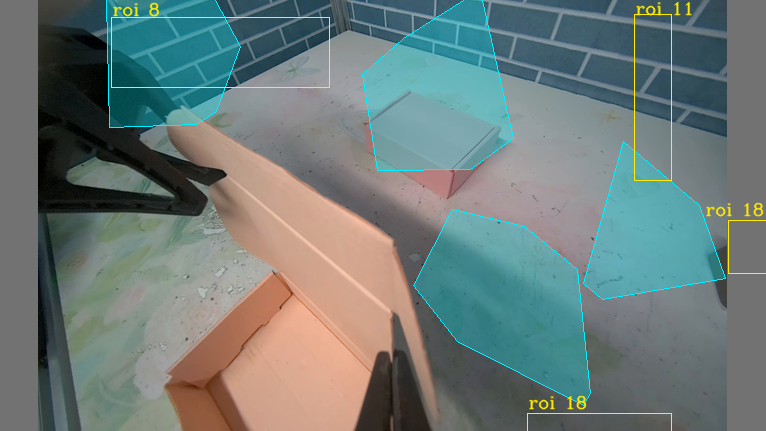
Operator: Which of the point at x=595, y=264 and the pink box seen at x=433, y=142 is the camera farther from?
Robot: the pink box seen at x=433, y=142
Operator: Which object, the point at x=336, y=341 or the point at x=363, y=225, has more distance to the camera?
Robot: the point at x=336, y=341
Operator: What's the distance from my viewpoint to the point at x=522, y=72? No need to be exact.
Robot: 484 millimetres
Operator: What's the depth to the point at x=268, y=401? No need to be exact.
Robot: 206 millimetres
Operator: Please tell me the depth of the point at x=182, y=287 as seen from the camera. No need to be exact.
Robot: 276 millimetres
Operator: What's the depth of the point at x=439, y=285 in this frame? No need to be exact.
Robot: 250 millimetres
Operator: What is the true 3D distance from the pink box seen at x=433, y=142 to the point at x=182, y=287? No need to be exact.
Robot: 337 millimetres
